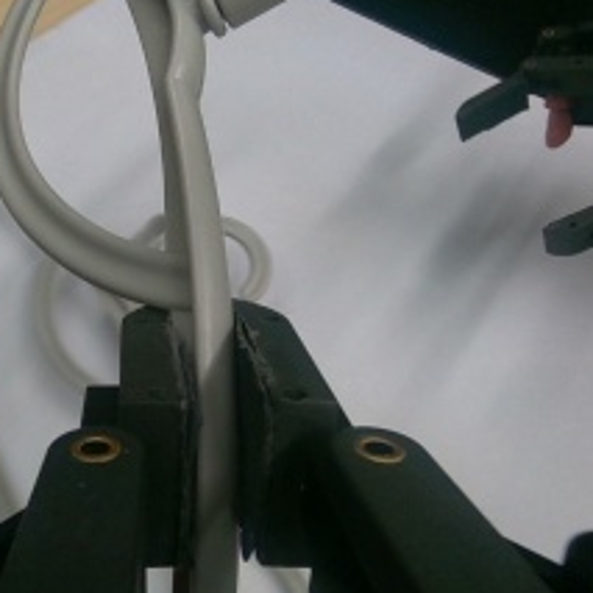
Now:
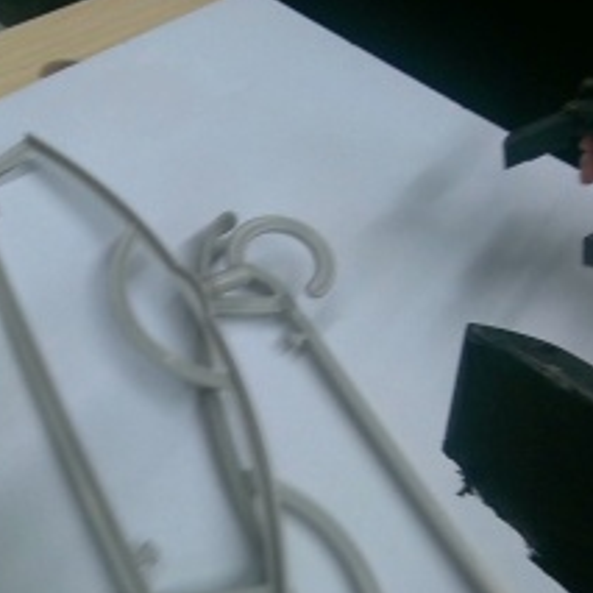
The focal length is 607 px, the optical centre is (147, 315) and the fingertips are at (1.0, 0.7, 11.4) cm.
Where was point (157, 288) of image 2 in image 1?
[87, 307]
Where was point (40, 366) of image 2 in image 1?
out of view
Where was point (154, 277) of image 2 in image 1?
[85, 295]
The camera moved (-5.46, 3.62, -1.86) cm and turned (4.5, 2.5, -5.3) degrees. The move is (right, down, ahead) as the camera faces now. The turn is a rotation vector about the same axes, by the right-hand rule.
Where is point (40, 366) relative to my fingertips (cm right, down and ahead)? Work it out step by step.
In image 1: out of view, so can't triangulate
Depth by eye ~ 32.8 cm
Right of the camera = (x - centre x) * depth / focal length = (40 - 147) * 32.8 / 607 = -5.8 cm
Down from the camera = (y - centre y) * depth / focal length = (366 - 315) * 32.8 / 607 = 2.8 cm
Offset = (right, down, depth) - fingertips = (-5.8, 2.8, 32.8) - (1.0, 0.7, 11.4) = (-6.8, 2.1, 21.4) cm
Would the fingertips close on that exact spot? no
